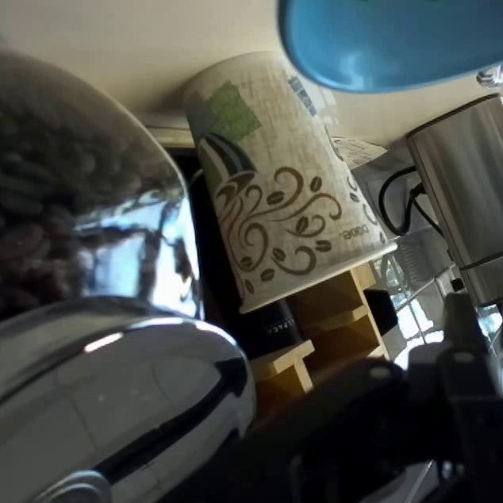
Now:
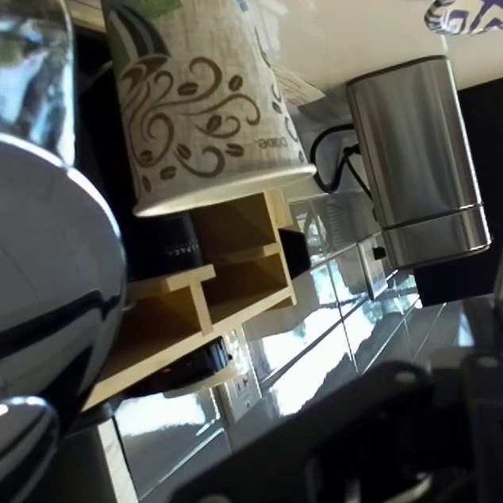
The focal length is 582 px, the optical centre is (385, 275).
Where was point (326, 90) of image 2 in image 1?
[388, 145]
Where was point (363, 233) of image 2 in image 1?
[439, 267]
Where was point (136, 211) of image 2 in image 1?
[243, 310]
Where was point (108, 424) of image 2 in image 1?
hidden
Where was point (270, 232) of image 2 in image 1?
[356, 296]
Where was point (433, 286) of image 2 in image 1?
out of view
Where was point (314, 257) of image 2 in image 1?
[396, 301]
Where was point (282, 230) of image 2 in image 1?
[367, 291]
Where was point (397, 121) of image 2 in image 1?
[460, 163]
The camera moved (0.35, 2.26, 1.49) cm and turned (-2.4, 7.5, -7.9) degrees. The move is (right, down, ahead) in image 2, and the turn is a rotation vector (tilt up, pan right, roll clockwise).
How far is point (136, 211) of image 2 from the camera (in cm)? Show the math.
Match in image 1: (243, 310)
Lens distortion: small
Corrected for the turn = (243, 310) rotated by (2.4, -7.5, 7.9) degrees = (158, 261)
Disparity in y = 261 - 211 = 50 px
Pixels from centre = 261 - 275 = -14 px
Depth = (focal length * move down - pixels from centre * move ahead) / disparity = (582 * 2.26 - (-14) * 1.49) / 50 = (1315.32 - (-20.86)) / 50 = 1336.18 / 50 = 26.7 cm
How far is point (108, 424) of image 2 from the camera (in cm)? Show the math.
Match in image 1: hidden, so can't triangulate
Depth by eye ~ 29.5 cm
